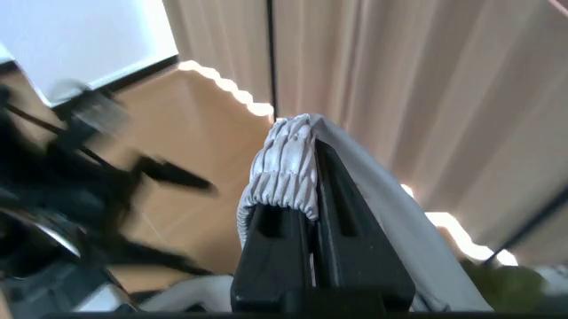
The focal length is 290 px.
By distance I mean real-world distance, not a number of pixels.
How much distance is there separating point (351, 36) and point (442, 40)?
0.251 metres

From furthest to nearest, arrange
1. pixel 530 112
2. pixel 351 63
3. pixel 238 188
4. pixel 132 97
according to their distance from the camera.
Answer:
pixel 132 97 → pixel 238 188 → pixel 351 63 → pixel 530 112

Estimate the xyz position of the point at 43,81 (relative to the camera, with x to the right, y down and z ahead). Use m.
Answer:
(-1.381, -0.458, 1.627)

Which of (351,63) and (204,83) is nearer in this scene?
(351,63)

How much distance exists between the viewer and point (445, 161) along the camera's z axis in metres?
0.888

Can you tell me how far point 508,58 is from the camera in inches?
24.61

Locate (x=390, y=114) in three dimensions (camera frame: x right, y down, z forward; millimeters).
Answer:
(339, -147, 920)

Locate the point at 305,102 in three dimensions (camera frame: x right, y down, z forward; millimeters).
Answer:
(83, -229, 1133)

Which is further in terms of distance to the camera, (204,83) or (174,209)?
(204,83)

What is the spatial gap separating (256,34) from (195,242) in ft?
2.625

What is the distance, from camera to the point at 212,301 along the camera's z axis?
2.399 feet

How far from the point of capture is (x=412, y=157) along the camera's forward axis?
0.954 metres

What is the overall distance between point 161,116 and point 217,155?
1.469 feet

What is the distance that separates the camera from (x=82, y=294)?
0.490 metres

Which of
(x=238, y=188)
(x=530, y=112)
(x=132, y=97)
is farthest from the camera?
(x=132, y=97)

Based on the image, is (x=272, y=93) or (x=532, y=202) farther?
(x=272, y=93)

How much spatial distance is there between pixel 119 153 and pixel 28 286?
0.951 m

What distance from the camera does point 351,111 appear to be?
3.348 feet

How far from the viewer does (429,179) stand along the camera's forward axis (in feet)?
3.209

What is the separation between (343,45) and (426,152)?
0.423m

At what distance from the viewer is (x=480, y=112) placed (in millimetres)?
731

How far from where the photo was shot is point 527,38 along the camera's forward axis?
0.582 metres

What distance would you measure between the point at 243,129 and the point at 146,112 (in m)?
0.563
